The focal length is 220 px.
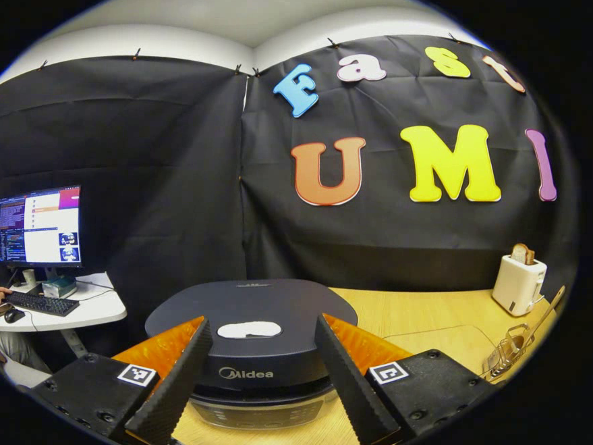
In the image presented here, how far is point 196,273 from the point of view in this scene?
863 mm

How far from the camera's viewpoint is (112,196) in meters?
0.615

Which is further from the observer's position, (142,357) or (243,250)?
(243,250)

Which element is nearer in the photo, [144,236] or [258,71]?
[144,236]

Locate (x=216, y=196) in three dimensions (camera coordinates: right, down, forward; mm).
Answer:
(-358, -139, 915)

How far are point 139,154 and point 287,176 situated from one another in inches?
25.12

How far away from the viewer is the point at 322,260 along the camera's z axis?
78.9 cm

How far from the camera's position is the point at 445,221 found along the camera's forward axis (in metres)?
0.561

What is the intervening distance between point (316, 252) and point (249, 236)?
33.0 cm

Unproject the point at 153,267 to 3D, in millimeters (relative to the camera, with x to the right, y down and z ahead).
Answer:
(-620, 220, 764)

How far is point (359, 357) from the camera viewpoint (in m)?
0.086

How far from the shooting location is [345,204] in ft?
2.437

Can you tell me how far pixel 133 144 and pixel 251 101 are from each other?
66.2cm

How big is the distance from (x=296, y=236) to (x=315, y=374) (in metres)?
0.690

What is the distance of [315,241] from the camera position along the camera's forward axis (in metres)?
0.784

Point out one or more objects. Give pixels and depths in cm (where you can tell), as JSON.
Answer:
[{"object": "dark round-lidded rice cooker", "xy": [251, 323]}, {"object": "white side desk", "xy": [96, 310], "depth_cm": 36.1}, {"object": "lit monitor", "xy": [38, 226]}, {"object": "keyboard", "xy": [40, 303]}]

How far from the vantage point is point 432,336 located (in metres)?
0.341
